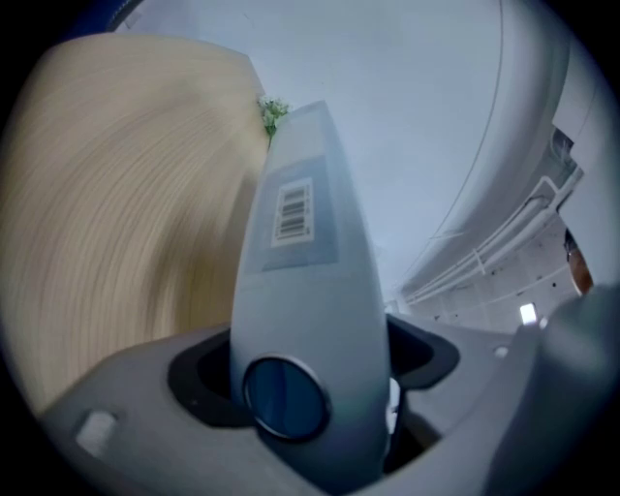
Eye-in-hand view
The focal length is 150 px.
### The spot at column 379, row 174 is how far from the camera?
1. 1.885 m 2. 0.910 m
2.

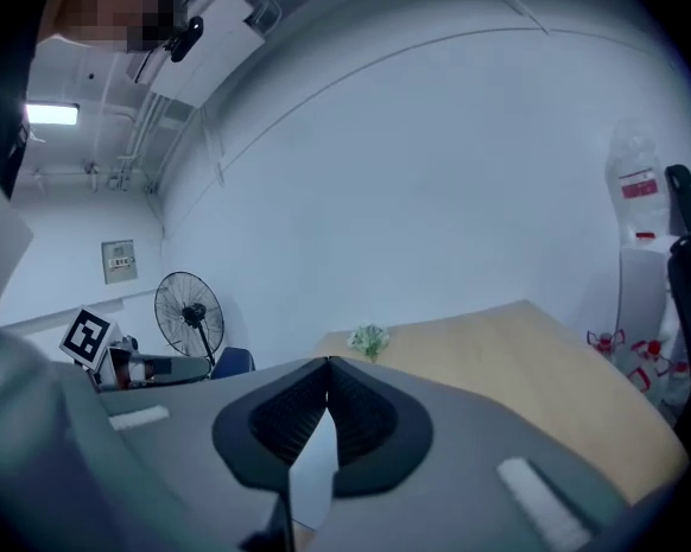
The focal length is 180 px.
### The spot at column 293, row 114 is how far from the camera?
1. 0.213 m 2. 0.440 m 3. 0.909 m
3.

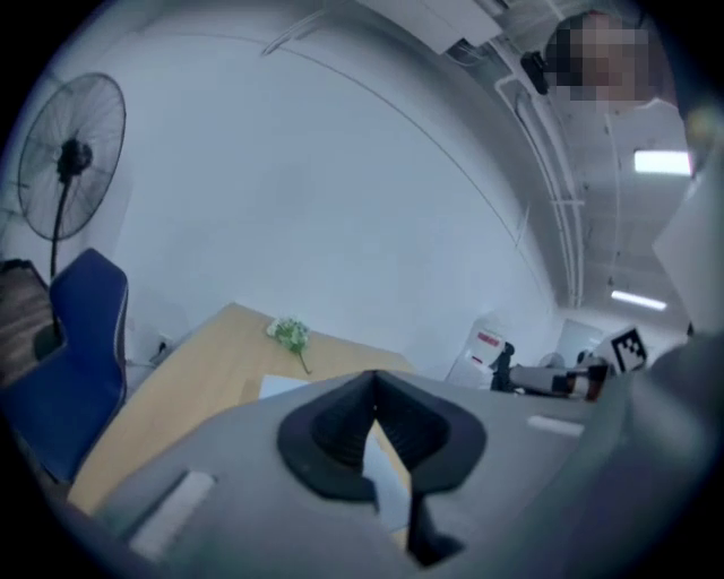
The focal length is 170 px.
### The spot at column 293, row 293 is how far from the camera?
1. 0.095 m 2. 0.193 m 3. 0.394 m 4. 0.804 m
4.

